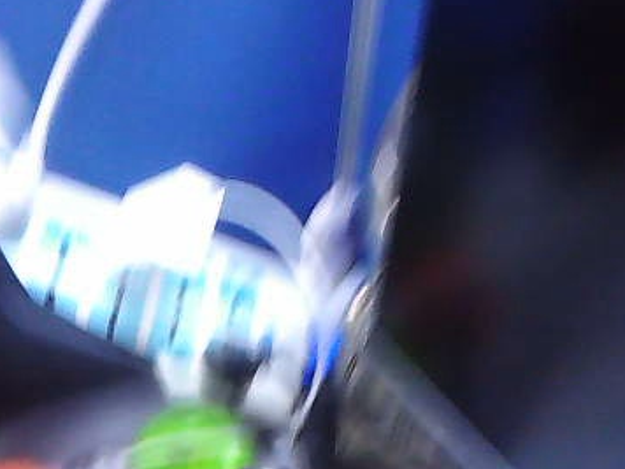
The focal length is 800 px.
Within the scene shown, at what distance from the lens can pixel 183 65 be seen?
535 mm

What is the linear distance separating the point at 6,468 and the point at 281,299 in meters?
0.21

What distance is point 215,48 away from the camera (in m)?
0.54

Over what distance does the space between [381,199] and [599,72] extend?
0.24m

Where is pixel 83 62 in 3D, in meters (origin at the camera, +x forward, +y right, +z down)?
(0.493, -0.142, -0.107)

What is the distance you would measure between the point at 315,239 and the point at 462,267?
1.151ft

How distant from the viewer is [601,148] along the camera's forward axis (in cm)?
24.8

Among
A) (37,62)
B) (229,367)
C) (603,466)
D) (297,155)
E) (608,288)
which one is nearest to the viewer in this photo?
(608,288)

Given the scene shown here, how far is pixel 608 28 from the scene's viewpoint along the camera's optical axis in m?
0.23

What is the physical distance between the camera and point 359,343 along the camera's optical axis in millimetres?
530

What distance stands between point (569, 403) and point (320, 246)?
0.38m

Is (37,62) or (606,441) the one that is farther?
(37,62)

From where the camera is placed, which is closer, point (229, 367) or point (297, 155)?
point (229, 367)

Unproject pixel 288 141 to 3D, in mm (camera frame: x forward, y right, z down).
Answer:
(628, -19, -74)

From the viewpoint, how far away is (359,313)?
21.13 inches

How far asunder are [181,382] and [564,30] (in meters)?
0.37

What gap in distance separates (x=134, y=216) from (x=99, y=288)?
5.1 centimetres

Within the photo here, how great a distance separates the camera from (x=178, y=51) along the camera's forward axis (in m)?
0.53

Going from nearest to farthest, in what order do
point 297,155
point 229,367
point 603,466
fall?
point 603,466 < point 229,367 < point 297,155

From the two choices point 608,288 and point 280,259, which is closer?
point 608,288

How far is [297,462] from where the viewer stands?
1.881 feet

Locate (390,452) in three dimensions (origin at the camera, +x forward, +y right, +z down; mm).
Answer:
(516, 50, 137)

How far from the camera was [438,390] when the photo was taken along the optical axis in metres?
0.38
